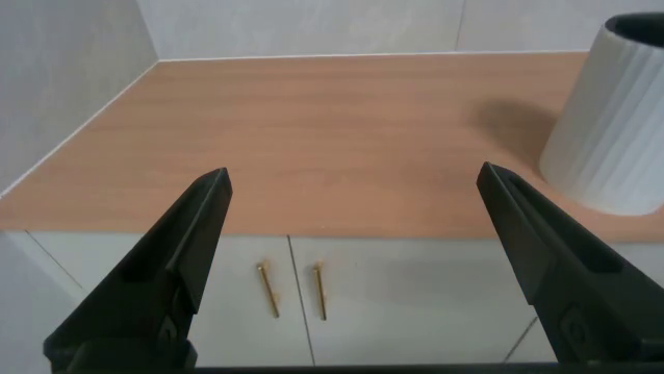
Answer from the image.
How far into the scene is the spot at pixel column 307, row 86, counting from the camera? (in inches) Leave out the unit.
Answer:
28.6
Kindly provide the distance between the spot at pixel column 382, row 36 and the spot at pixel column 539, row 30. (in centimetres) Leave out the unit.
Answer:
36.9
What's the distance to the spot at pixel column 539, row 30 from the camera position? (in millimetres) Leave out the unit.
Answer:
802
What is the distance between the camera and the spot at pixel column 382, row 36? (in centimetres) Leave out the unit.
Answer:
83.3
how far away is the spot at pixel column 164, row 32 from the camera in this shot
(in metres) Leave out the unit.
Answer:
0.846
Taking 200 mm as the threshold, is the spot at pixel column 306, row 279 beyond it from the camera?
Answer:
Yes.
